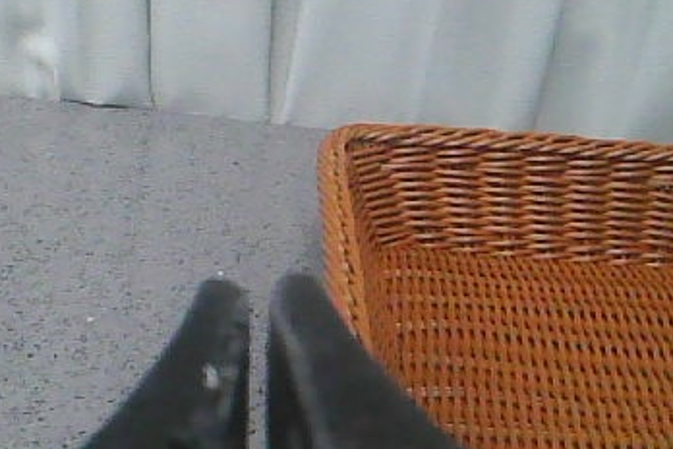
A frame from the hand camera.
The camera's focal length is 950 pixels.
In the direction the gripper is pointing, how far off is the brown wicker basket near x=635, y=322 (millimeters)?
282
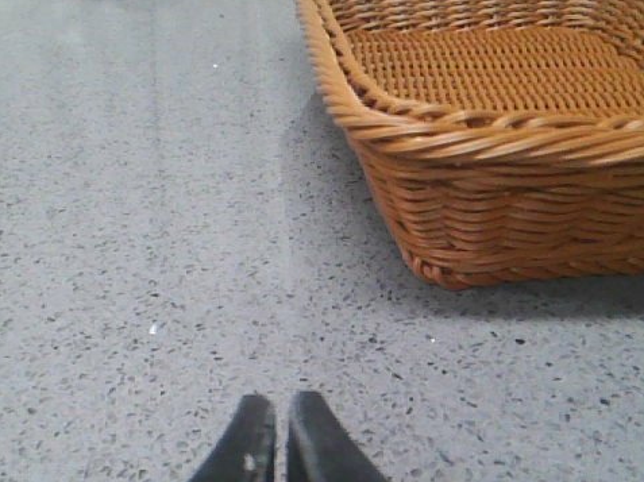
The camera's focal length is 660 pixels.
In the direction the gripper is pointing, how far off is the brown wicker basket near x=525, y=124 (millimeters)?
77
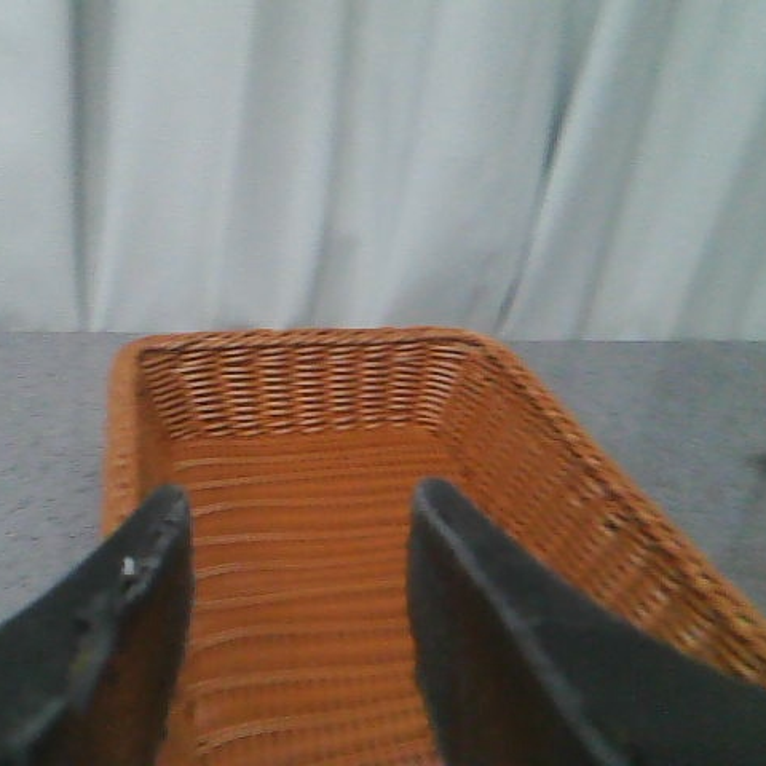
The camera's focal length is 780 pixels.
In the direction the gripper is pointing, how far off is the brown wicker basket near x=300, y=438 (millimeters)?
333
